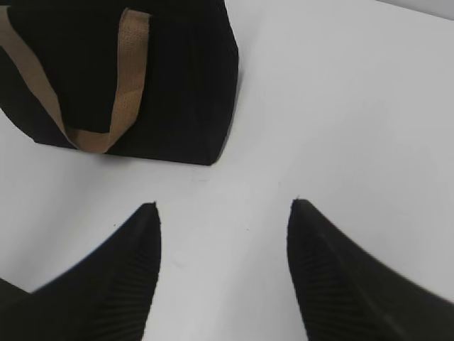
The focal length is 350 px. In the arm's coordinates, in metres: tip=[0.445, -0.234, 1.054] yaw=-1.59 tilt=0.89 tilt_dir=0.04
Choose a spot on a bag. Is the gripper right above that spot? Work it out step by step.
Bag: at (126, 78)
Going straight down, the gripper lands at: (239, 299)
Error right in the picture ≈ -0.100 m
Error up in the picture ≈ 0.189 m
Picture right, in the arm's axes = (cos(yaw), sin(yaw)) = (cos(-1.59), sin(-1.59)) = (-0.019, -1.000)
Picture up, in the arm's axes = (-sin(yaw), cos(yaw)) = (1.000, -0.019)
Move = error right × picture right + error up × picture up = -0.100 × (-0.019, -1.000) + 0.189 × (1.000, -0.019) = (0.191, 0.096) m
Goal = tip + move = (0.445, -0.234) + (0.191, 0.096) = (0.636, -0.138) m
Length of the move = √(0.191² + 0.096²) = 0.214 m
Lined up (within 0.02 m)? 0.214 ≥ 0.02, so no
